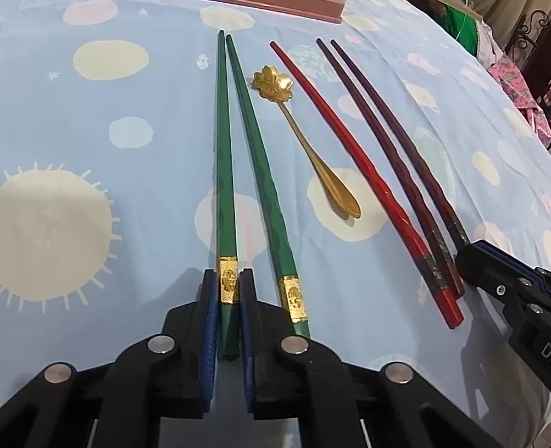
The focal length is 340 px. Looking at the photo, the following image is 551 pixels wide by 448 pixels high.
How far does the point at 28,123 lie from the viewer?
14.1 cm

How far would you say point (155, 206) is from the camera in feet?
0.461

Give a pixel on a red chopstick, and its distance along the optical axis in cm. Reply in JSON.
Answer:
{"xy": [377, 183], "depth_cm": 18.4}

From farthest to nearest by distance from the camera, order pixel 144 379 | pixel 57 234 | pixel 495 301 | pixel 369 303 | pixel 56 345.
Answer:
pixel 495 301, pixel 369 303, pixel 57 234, pixel 56 345, pixel 144 379

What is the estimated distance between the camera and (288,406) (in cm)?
6.7

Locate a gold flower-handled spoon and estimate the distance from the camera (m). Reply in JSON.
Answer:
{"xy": [335, 189], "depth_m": 0.173}

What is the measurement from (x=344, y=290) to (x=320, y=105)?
0.126m

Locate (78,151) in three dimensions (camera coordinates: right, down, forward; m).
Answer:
(-0.096, -0.034, 0.142)

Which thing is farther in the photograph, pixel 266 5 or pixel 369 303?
pixel 266 5

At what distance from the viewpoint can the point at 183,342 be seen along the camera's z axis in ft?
0.264

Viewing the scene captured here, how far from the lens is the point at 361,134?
21.1 centimetres

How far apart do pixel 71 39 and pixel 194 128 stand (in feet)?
0.446

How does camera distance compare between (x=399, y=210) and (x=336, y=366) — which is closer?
(x=336, y=366)

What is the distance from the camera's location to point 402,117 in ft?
0.786

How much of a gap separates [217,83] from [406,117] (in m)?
0.146

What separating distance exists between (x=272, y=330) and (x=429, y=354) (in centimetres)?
9.5

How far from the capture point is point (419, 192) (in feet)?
0.633

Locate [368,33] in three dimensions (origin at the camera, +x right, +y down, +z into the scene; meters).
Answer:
(0.112, -0.210, 0.328)

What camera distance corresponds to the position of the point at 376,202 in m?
0.180
